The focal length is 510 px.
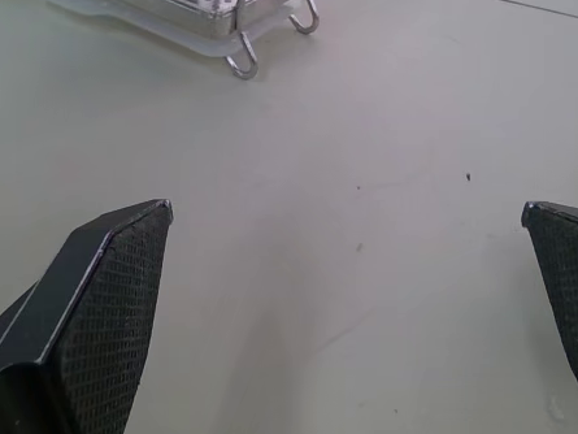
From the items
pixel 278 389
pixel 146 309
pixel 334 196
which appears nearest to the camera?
pixel 146 309

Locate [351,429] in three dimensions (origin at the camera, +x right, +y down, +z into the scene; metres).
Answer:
(0.015, 0.052, 0.131)

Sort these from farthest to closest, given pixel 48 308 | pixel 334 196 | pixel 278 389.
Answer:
pixel 334 196 > pixel 278 389 > pixel 48 308

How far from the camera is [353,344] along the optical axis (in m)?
0.146

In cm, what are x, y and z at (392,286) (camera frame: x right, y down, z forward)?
(3.2, 2.1, 16.0)

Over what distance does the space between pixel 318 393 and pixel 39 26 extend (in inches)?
8.98

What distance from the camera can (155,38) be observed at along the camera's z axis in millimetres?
249

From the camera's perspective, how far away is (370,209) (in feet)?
0.596

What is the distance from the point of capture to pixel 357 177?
0.194 metres

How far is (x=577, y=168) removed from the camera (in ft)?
0.680

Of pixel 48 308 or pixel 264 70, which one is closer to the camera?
pixel 48 308

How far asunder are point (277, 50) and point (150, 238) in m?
0.187

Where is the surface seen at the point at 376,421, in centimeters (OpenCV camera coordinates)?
(2.2, 5.1, 13.3)

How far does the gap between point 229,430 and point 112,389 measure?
0.061m

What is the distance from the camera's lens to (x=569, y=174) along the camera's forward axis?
0.204 metres

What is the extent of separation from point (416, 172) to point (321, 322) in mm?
79

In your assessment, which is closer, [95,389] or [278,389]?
[95,389]

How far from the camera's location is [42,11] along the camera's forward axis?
0.260 meters

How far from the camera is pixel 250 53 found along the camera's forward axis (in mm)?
235

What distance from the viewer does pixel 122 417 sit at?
7.5cm

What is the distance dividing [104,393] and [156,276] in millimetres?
28

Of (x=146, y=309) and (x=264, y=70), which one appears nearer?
(x=146, y=309)
